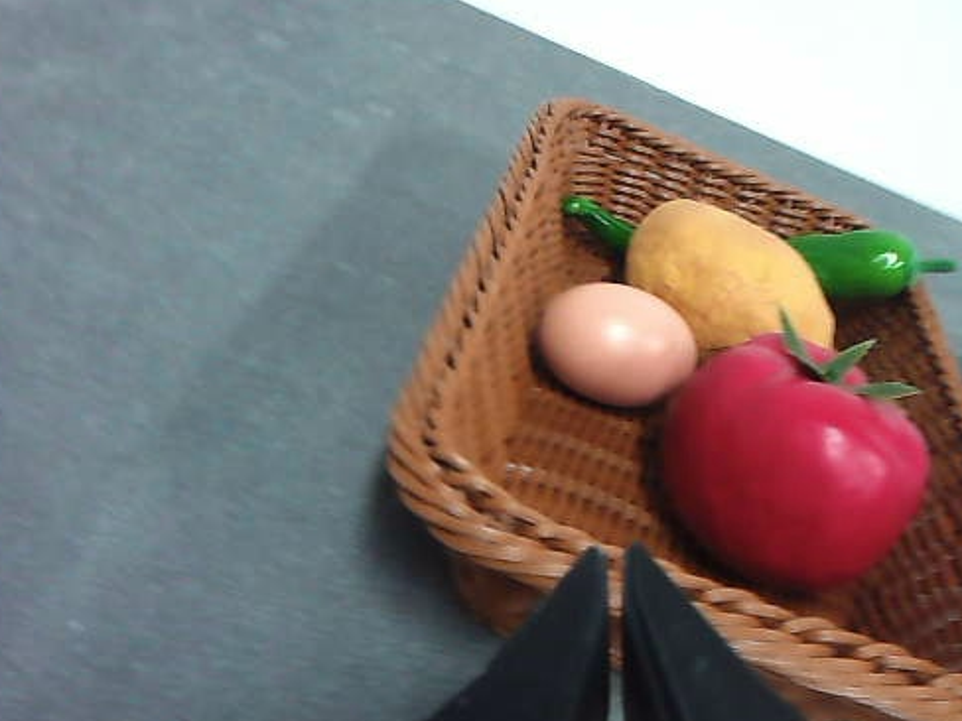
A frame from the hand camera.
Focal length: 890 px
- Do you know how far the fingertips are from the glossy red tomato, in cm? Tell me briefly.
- Looks like 13.8 cm.
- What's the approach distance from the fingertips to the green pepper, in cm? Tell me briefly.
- Looks like 28.6 cm.
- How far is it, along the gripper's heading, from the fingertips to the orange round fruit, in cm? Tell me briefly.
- 23.0 cm.
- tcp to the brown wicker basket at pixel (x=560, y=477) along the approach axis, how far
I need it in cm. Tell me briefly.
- 15.9 cm in the pointing direction.
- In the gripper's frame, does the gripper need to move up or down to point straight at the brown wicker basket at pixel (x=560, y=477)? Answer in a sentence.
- Shift down.
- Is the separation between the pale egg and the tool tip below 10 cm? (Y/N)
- N
